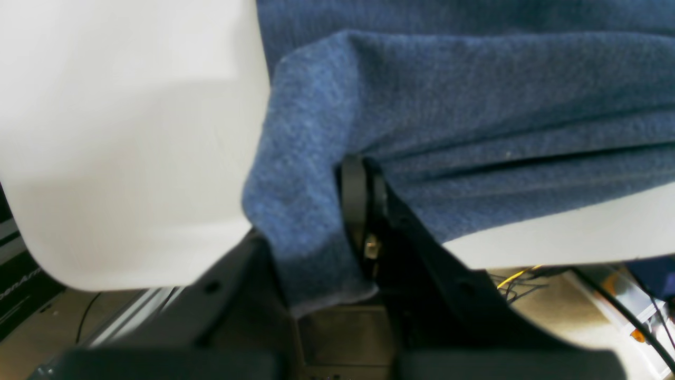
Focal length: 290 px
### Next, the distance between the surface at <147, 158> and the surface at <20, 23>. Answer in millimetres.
110

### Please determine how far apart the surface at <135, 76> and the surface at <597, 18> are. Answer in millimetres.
253

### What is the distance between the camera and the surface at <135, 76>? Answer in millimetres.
174

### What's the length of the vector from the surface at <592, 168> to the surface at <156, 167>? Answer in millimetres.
259

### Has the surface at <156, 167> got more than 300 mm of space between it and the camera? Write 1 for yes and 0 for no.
0

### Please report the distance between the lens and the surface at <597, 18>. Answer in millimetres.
134

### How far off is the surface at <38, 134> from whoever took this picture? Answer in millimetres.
198

